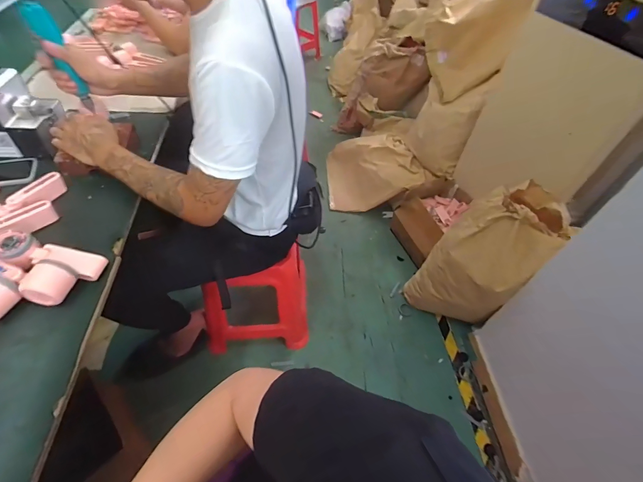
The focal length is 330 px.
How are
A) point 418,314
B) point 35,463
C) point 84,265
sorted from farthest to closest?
point 418,314
point 84,265
point 35,463

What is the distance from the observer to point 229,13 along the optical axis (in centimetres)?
46.3

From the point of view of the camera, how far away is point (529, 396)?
1021mm

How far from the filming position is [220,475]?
0.454m

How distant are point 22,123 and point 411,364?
1275 mm

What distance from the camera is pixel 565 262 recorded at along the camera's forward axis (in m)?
0.737

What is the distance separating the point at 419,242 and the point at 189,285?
95.8 centimetres

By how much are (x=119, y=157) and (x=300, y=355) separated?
2.881 ft

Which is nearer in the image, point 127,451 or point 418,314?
point 127,451

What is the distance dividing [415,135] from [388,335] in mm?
983

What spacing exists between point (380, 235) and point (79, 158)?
1.191 metres

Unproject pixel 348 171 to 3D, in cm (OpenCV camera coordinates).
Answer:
(14.6, -37.6, 177.4)

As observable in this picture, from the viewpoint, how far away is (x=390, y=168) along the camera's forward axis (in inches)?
64.14

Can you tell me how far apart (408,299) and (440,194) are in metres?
0.535

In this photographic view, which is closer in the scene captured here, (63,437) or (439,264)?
(63,437)

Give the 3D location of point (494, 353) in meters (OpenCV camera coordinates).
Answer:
(0.584, 0.382, 1.105)

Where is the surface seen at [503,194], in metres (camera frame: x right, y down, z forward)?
(0.502, -0.128, 0.901)

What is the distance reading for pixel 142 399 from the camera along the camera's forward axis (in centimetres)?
114.9

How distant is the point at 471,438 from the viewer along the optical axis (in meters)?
1.014

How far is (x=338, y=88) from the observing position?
101.66 inches

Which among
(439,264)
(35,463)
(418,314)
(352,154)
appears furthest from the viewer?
(352,154)

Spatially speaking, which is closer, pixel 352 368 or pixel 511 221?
pixel 511 221

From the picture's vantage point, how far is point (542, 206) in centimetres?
95.1
